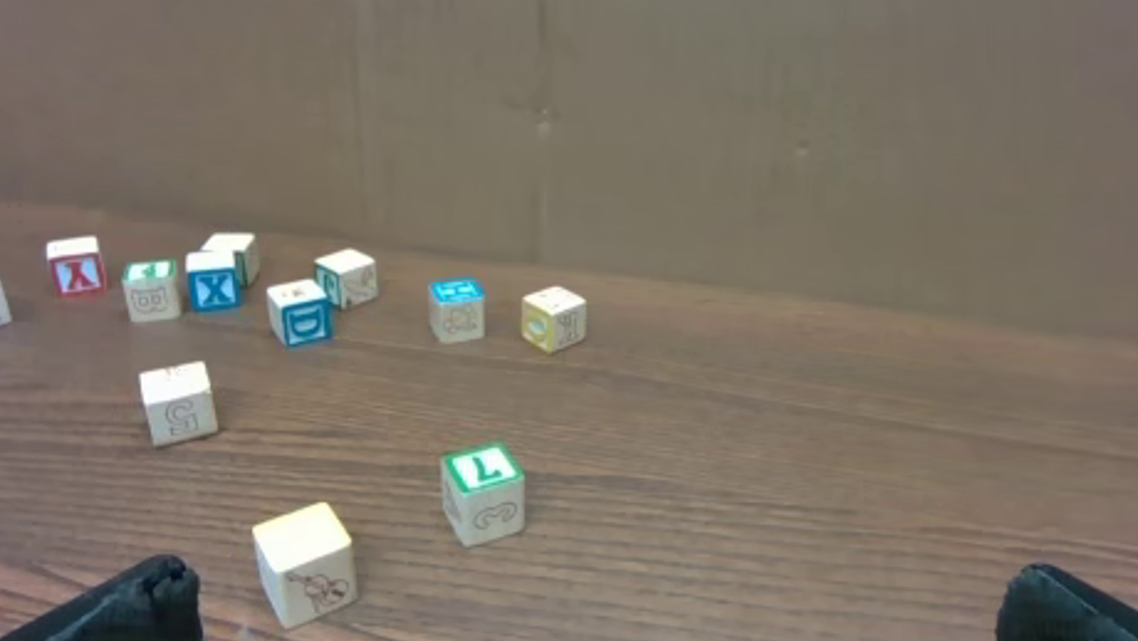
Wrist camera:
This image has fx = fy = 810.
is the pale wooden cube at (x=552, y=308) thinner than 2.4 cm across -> nope
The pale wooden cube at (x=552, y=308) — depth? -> About 509 mm.
